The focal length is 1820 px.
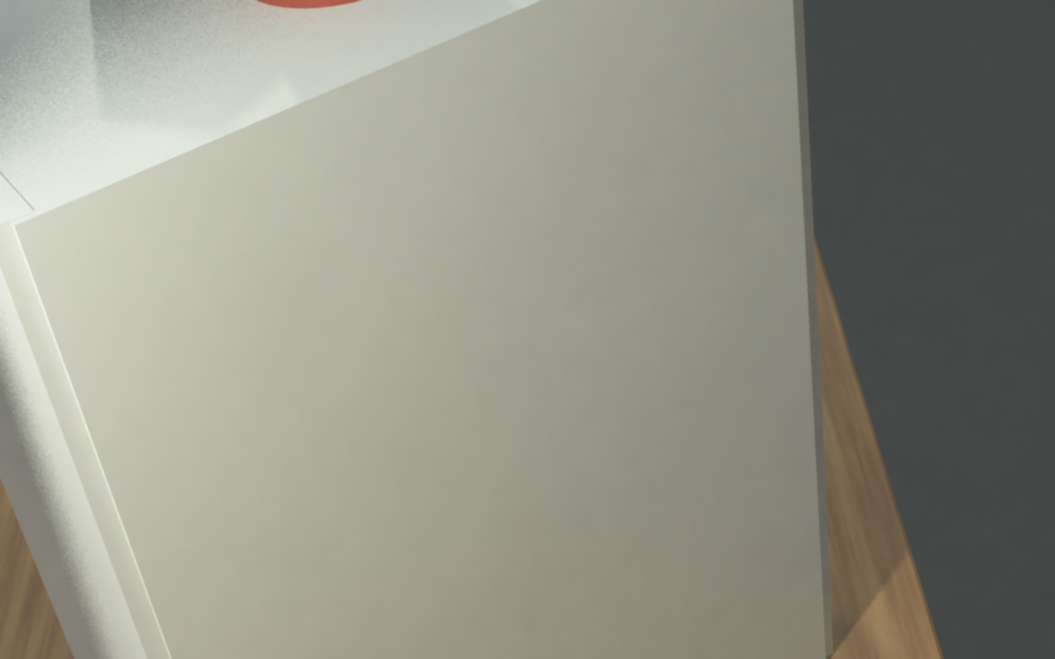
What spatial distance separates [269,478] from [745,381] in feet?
0.762

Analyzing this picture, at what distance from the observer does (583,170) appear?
2.264 feet

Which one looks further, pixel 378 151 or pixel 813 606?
pixel 813 606

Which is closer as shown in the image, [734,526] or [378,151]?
[378,151]

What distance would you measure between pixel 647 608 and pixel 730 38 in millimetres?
275

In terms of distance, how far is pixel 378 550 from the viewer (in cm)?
72.1

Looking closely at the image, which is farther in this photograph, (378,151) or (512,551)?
(512,551)

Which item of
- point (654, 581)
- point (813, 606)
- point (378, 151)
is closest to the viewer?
point (378, 151)

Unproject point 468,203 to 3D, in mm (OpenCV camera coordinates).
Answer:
(-22, -46, 666)

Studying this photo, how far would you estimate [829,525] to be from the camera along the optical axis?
101.9 cm

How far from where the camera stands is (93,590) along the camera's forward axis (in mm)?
733

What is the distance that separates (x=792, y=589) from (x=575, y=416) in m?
0.202

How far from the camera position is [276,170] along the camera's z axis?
2.010 feet

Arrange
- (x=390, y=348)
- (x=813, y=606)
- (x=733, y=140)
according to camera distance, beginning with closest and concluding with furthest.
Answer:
(x=390, y=348) < (x=733, y=140) < (x=813, y=606)

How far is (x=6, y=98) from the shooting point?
2.090ft

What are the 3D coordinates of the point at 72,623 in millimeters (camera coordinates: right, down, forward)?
(-215, 139, 858)

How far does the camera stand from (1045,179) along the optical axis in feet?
8.180

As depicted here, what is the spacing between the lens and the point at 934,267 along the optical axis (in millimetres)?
2368

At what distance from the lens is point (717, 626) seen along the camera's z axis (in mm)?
870

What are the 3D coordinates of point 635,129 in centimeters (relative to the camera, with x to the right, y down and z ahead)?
(4.1, -7.7, 69.6)

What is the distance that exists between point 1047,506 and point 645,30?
1451 millimetres

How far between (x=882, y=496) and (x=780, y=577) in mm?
172

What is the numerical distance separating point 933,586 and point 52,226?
1.496 metres
